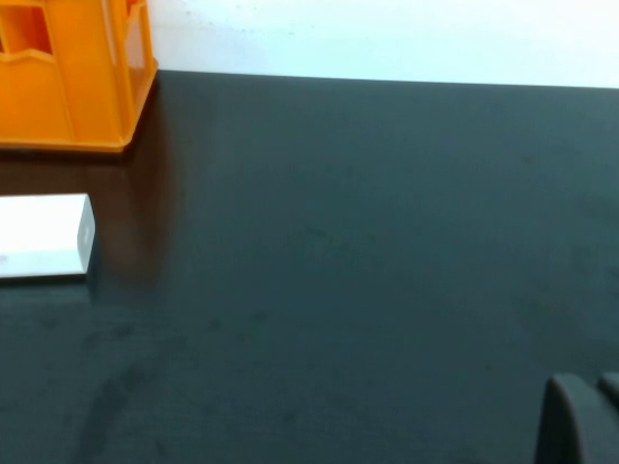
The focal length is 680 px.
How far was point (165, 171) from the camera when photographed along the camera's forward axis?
495 mm

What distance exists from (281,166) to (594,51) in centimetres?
32.6

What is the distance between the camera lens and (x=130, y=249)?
42.8 cm

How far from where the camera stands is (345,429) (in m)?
0.34

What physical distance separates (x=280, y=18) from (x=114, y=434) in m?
0.39

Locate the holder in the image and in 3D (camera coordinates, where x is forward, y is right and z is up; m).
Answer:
[55,82], at (0.470, -0.172, 0.102)

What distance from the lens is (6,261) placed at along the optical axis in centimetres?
39.3

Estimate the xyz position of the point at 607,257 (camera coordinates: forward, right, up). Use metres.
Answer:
(0.453, 0.199, -0.017)

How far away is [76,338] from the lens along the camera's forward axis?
1.217 ft

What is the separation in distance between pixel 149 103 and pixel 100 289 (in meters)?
0.22

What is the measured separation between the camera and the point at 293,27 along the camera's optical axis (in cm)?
59.8

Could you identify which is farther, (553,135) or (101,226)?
(553,135)

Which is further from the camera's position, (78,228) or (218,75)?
(218,75)

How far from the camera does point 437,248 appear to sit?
17.70 inches

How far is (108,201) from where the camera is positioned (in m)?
0.46

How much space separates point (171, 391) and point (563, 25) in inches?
18.75

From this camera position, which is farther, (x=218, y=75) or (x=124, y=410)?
(x=218, y=75)

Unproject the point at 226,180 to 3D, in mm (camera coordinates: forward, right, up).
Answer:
(493, -60, 37)
